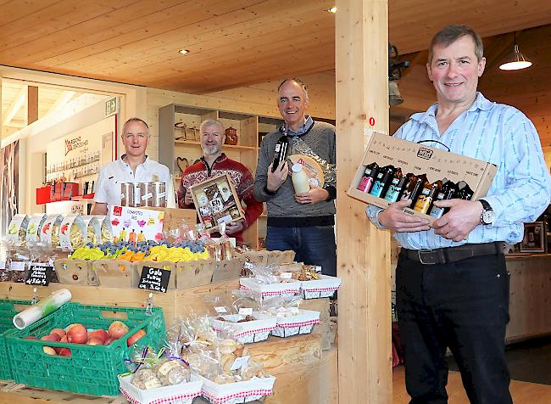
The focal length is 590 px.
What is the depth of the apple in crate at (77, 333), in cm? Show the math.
Endpoints: (66, 334), (87, 334)
Physical size: about 7.4 cm
Size in the image = 87 - 66 = 21 px
Depth = focal length * physical size / size in the image = 590 * 7.4 / 21 = 207.9 cm
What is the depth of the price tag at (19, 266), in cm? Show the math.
Endpoints: (10, 265), (26, 266)
Physical size: about 7.7 cm
Size in the image = sqrt((26 - 10)^2 + (266 - 265)^2) = 16 px
Depth = focal length * physical size / size in the image = 590 * 7.7 / 16 = 283.9 cm
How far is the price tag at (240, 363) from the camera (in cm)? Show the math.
Endpoints: (230, 369), (249, 356)
Physical size: about 7.8 cm
Size in the image = sqrt((249 - 230)^2 + (369 - 356)^2) = 23 px
Depth = focal length * physical size / size in the image = 590 * 7.8 / 23 = 200.1 cm
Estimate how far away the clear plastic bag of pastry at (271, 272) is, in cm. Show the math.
Endpoints: (245, 268), (292, 274)
Physical size: about 20.8 cm
Size in the image = sqrt((292 - 245)^2 + (274 - 268)^2) = 47 px
Depth = focal length * physical size / size in the image = 590 * 20.8 / 47 = 261.1 cm
